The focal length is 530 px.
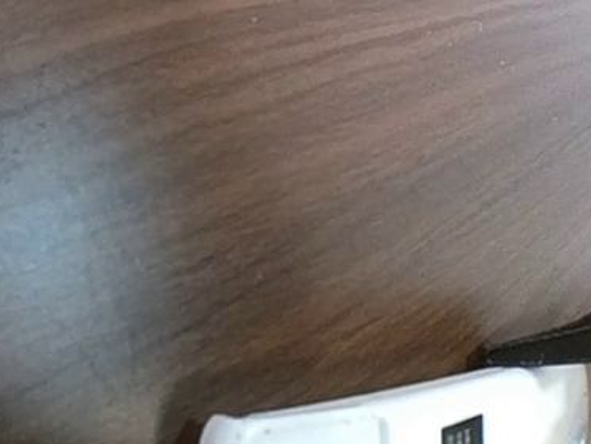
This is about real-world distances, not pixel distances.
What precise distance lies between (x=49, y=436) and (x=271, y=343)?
5.0 cm

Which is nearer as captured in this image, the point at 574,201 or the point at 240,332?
the point at 240,332

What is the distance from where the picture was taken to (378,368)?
0.129 metres

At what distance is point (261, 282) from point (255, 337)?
0.039 feet

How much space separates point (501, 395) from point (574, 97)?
7.26 inches

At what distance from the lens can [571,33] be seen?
0.876 ft

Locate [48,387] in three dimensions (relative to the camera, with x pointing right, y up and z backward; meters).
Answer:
(-0.043, -0.029, -0.082)

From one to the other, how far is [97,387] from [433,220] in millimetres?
104

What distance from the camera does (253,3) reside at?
0.127 meters

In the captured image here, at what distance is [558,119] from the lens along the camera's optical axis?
226mm

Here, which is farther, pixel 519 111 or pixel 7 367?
pixel 519 111

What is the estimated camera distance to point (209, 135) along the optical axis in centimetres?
11.2

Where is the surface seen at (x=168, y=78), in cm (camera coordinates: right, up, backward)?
(-2.6, 3.1, -10.8)

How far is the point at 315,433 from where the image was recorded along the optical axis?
0.306ft

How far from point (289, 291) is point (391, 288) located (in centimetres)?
3.3

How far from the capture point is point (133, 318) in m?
0.094

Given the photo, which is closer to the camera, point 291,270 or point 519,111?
point 291,270

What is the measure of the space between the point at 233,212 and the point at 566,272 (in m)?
0.158

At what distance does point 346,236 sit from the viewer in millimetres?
130

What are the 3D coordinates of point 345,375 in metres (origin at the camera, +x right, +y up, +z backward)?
(0.012, -0.036, -0.122)

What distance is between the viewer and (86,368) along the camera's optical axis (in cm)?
8.7

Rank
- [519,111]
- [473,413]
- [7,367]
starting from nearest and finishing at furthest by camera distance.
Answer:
[7,367] → [473,413] → [519,111]

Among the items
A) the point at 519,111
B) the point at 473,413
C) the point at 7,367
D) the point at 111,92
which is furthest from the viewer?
the point at 519,111
